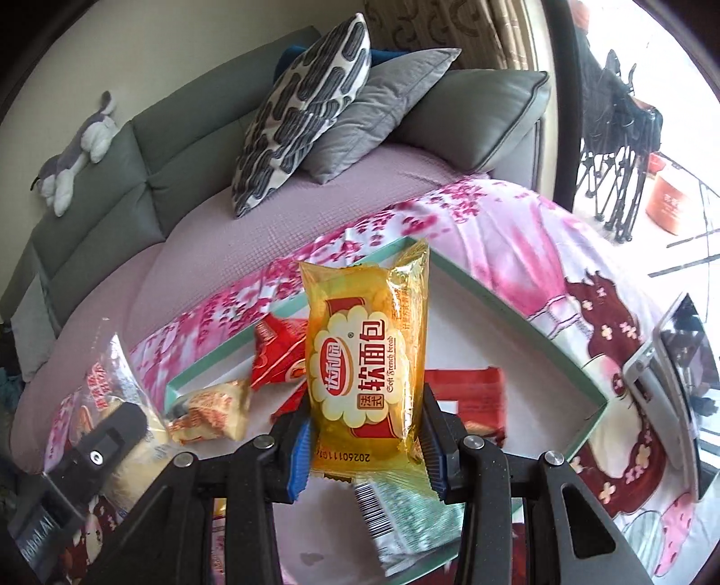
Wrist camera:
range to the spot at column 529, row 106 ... 0.318 m
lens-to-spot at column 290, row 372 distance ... 0.187 m
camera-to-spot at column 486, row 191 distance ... 0.327 m
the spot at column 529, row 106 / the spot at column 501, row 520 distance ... 0.567 m
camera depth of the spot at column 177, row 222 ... 0.725 m
